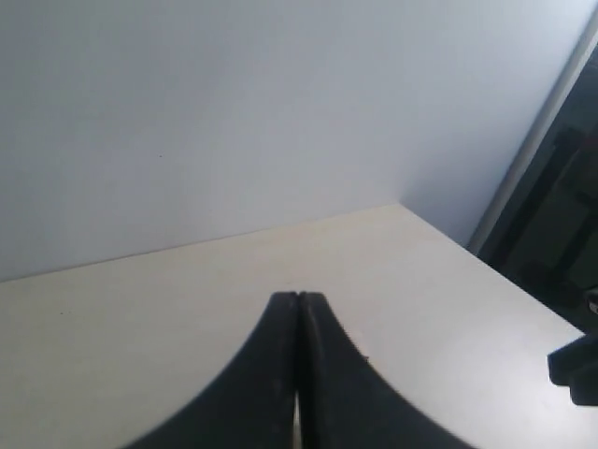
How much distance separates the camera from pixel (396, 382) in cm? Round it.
61 cm.
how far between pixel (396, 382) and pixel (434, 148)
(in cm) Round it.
61 cm.
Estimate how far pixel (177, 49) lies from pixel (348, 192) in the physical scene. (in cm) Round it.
48 cm.
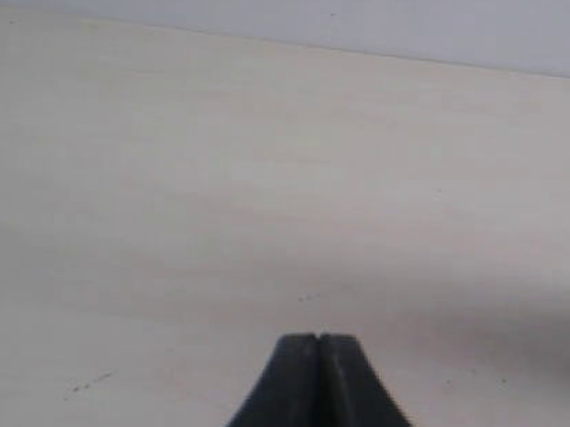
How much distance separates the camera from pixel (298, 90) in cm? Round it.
59 cm.
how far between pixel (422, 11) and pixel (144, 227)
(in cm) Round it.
37 cm.
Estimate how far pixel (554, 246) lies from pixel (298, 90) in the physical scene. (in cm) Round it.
26 cm.
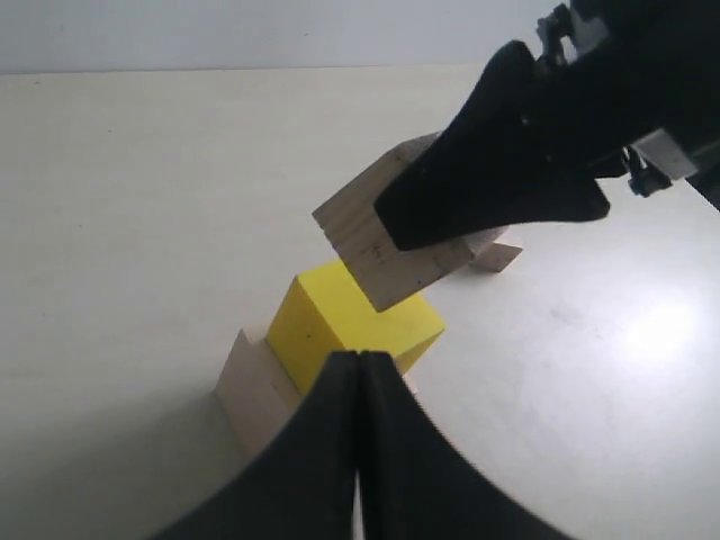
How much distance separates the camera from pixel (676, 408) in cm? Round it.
51 cm.
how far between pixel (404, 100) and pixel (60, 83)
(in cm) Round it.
38 cm.
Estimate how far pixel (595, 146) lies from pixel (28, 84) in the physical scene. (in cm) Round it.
50 cm.
